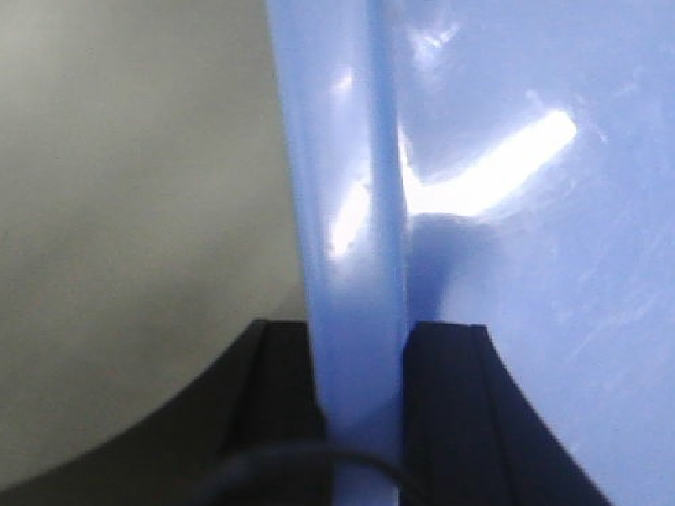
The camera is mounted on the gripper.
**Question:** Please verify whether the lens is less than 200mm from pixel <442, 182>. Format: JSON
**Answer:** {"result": true}

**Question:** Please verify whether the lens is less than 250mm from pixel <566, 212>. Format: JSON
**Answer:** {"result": true}

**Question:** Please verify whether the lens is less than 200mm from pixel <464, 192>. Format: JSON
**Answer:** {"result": true}

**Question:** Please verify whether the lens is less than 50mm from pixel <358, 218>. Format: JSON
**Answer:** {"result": false}

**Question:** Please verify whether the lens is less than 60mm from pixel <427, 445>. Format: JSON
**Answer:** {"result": false}

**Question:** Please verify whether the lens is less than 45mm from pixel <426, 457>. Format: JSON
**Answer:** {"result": false}

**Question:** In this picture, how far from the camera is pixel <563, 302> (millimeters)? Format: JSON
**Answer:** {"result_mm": 145}

